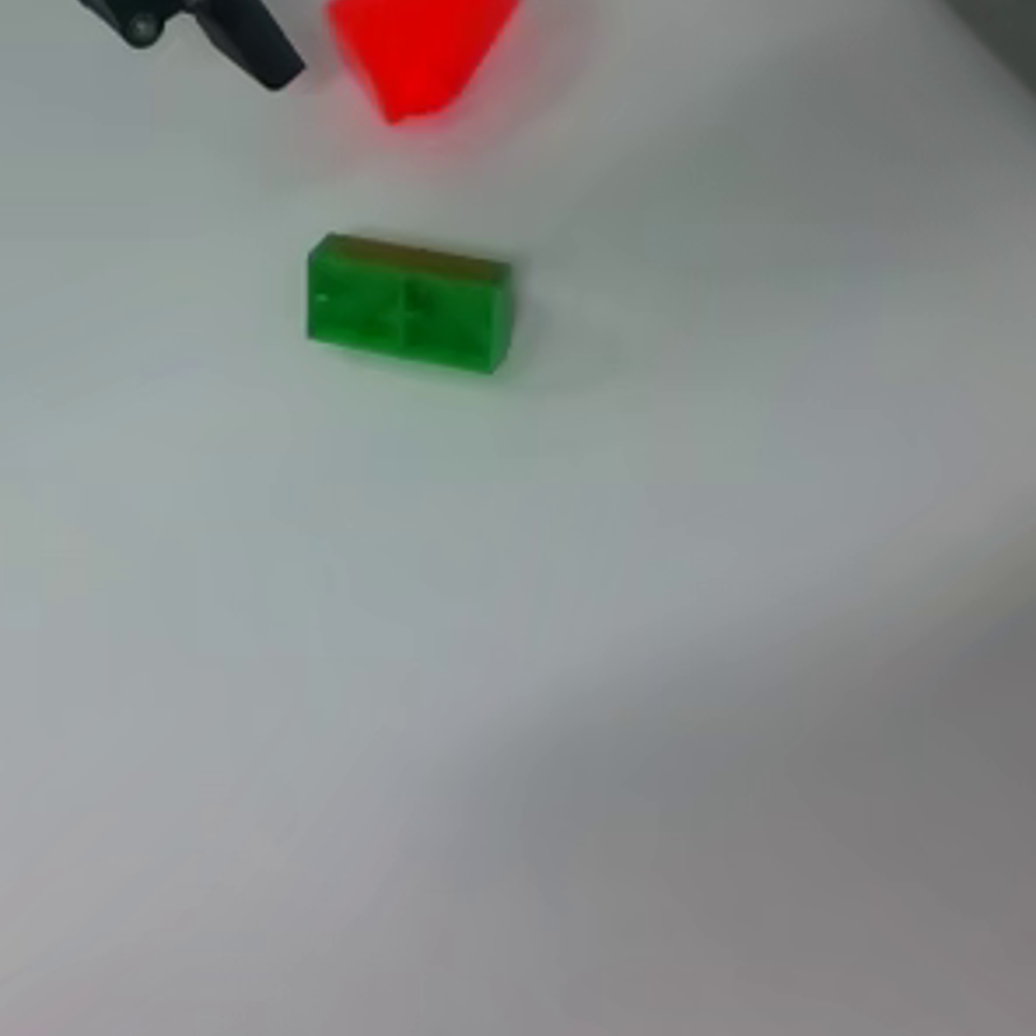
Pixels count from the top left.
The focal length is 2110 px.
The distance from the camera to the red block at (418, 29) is 14 in.
